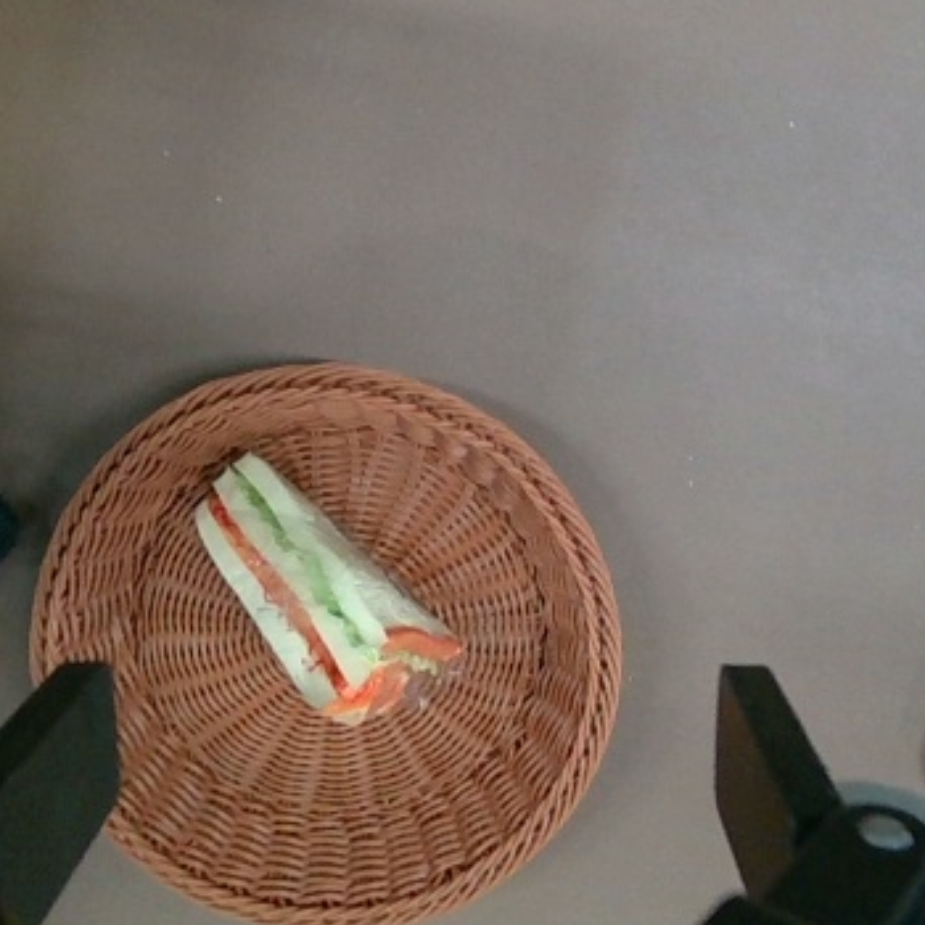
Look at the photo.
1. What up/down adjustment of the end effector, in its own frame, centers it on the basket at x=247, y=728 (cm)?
Down by 21.5 centimetres
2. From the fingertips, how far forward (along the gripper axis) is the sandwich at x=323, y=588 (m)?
0.282 metres
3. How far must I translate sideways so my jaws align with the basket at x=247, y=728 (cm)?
Left by 12.4 centimetres
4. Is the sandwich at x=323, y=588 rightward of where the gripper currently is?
No
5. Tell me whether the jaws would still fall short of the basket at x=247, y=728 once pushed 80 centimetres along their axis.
No
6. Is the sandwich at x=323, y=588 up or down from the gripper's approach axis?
Down
